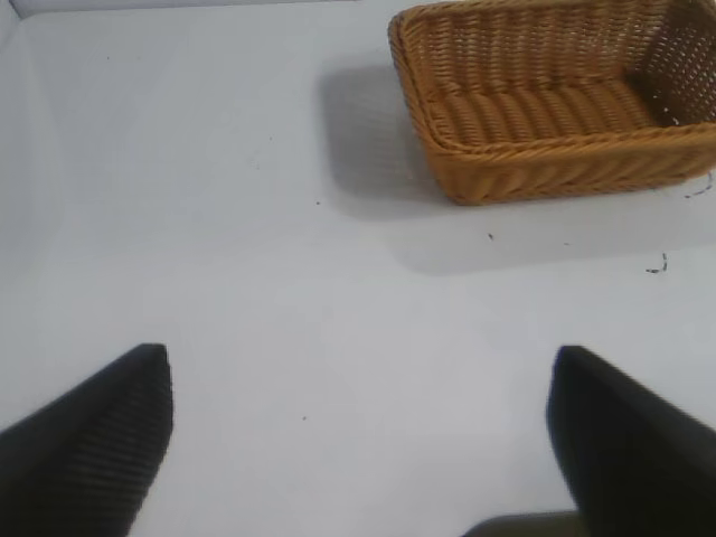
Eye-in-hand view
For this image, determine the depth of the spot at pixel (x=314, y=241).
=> ~18.2 inches
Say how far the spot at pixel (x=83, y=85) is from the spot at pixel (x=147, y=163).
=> ~5.8 inches
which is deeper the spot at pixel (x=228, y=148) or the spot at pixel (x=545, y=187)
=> the spot at pixel (x=228, y=148)
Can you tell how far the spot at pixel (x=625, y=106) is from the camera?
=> ~21.3 inches
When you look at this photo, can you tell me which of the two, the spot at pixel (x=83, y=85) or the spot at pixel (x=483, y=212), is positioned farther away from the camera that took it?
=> the spot at pixel (x=83, y=85)
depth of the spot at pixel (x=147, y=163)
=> ~20.6 inches
